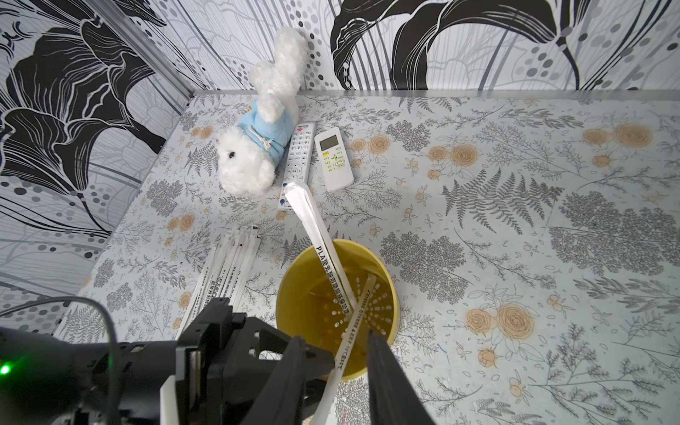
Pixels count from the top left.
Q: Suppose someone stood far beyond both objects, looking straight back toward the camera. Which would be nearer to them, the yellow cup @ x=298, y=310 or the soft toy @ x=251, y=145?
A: the soft toy
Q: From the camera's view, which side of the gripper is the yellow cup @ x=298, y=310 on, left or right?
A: left
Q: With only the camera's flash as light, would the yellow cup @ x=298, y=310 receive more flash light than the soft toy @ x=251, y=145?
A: yes
